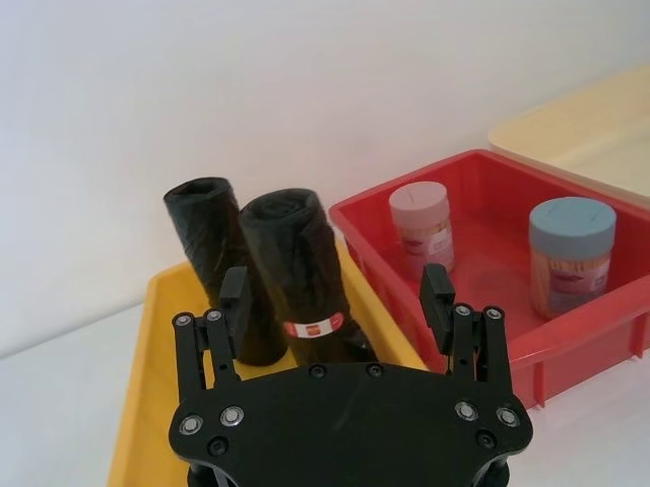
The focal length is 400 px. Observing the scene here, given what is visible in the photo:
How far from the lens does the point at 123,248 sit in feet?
1.42

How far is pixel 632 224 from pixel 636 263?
0.03m

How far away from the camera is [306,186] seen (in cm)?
48.7

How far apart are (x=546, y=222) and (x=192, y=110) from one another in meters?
0.34

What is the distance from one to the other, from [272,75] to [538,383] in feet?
1.23

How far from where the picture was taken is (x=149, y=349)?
0.30 metres

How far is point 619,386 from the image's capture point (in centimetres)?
26.7

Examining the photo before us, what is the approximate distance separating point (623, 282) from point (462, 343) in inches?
9.22

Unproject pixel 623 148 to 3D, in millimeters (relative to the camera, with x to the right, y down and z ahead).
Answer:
(407, -131, 538)

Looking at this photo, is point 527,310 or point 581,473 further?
point 527,310

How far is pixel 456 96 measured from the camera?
523 millimetres

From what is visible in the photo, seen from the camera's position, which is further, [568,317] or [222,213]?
[222,213]

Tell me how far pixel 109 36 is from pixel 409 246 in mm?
334

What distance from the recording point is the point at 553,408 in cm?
26.3

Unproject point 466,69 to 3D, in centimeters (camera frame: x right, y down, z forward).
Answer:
(18.5, -22.8, 51.4)

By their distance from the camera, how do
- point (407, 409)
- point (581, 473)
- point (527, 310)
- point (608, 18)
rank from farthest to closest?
point (608, 18) → point (527, 310) → point (581, 473) → point (407, 409)

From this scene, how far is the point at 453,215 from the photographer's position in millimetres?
458

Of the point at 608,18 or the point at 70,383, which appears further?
the point at 608,18

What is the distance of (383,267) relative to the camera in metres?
0.32

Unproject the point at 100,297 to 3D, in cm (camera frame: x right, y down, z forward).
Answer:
(-25.3, 6.0, 44.8)

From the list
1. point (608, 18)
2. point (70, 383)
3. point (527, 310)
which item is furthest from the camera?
point (608, 18)

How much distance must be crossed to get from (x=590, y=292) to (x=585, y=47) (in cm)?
46.1

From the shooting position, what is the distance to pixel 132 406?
24.7 cm
